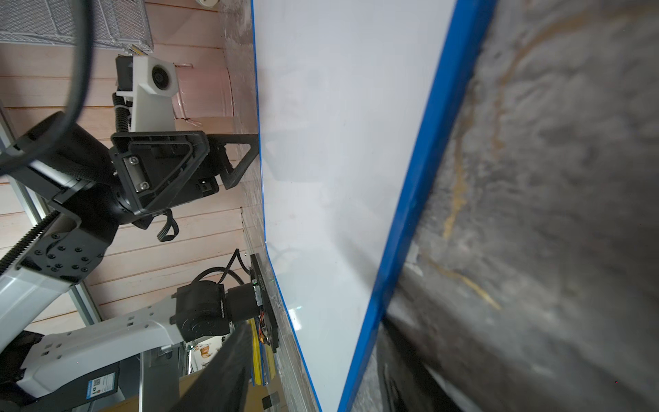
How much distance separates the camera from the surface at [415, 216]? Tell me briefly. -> From the viewpoint of this photo, the surface at [415, 216] is 6.9 cm away.
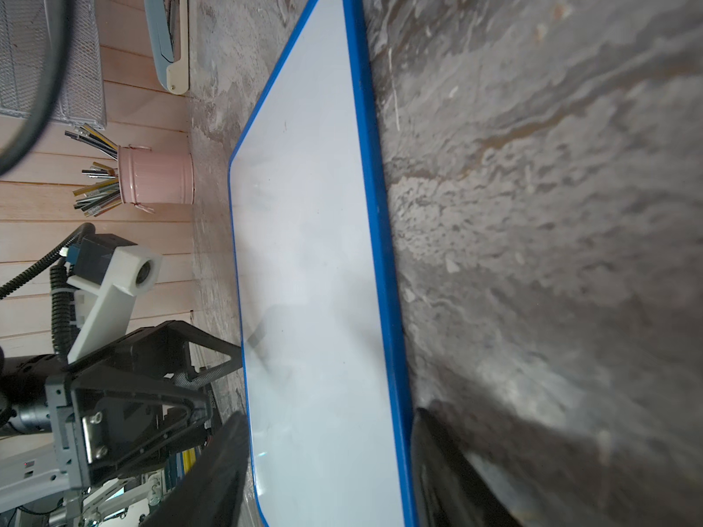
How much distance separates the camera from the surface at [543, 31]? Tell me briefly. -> From the viewpoint of this photo, the surface at [543, 31] is 6.5 cm away.
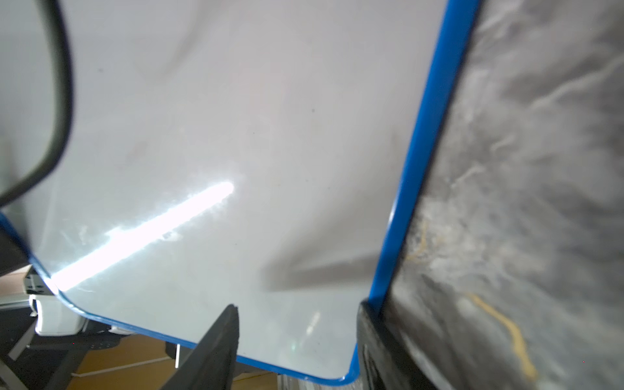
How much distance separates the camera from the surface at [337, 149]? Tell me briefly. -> From the viewpoint of this photo, the surface at [337, 149] is 6.7 cm away.
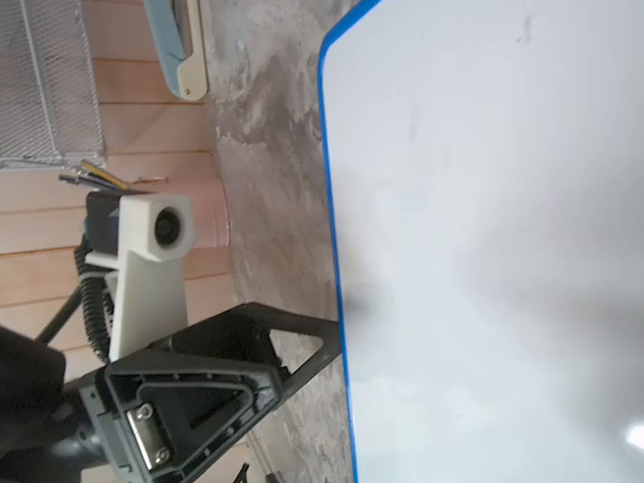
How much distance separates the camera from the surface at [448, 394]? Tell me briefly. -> From the viewpoint of this photo, the surface at [448, 394] is 16.6 cm away.
